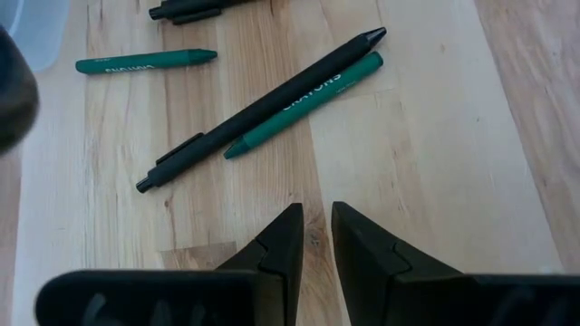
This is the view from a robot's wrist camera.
1. How much should the hand move up or down, in its own frame, to line up with the green pen seen at x=369, y=63? Reply in plain English.
Move 0.053 meters up.
2. Where is the black pen seen at x=204, y=144 vertically relative to where my hand is pointing, in the wrist camera image? Reply in plain English.
Target offset 0.016 meters up.
3. Relative to the gripper, how far over to the left or right is the green pen seen at x=369, y=63? Reply in plain English.
About 0.026 meters to the right.
4. Would lining up on the black pen seen at x=204, y=144 mean heading right?
no
5. In the direction the gripper is pointing, how far off is the black pen seen at x=204, y=144? Reply in plain English.
0.044 meters.
